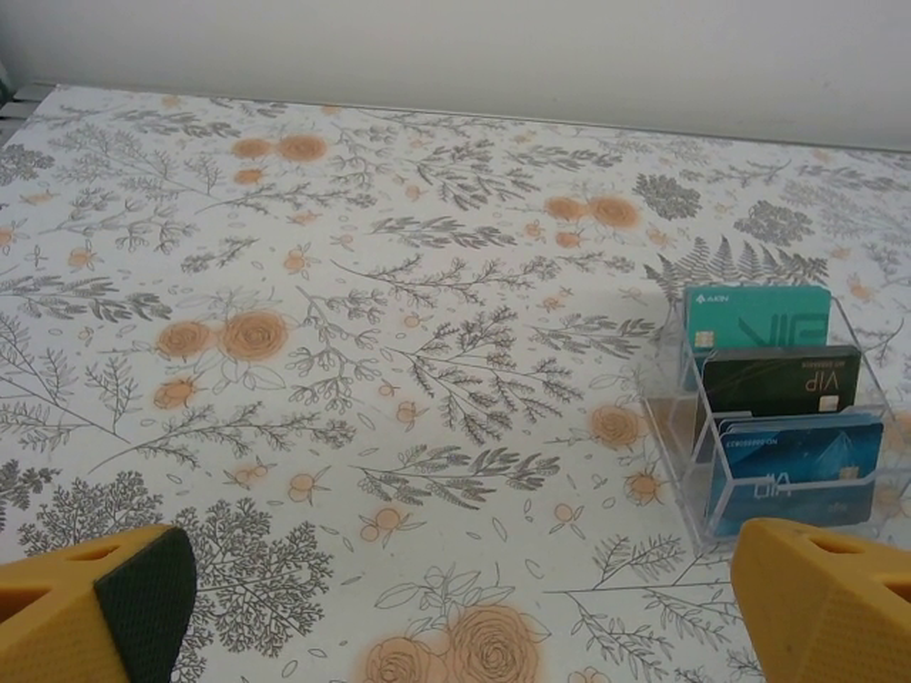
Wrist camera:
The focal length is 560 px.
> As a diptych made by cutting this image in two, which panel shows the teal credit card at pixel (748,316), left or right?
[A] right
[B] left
[A] right
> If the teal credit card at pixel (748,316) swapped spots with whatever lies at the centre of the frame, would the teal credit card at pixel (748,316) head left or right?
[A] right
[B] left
[B] left
